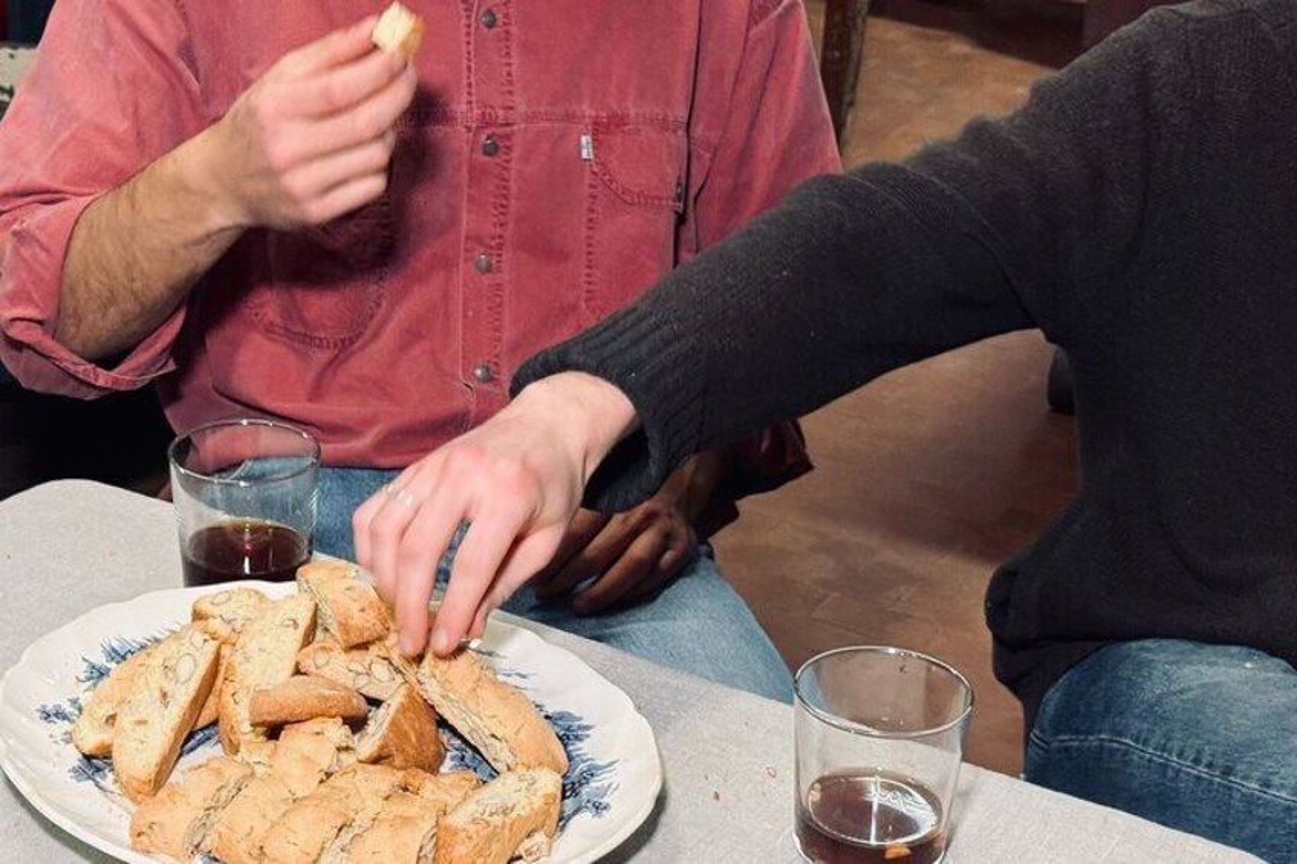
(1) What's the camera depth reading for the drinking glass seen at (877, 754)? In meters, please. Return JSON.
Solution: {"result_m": 1.24}
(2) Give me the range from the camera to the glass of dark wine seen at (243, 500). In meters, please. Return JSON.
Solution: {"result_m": 1.42}
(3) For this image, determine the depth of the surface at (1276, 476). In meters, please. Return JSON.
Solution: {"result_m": 1.52}
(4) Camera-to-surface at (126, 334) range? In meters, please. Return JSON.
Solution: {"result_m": 1.66}
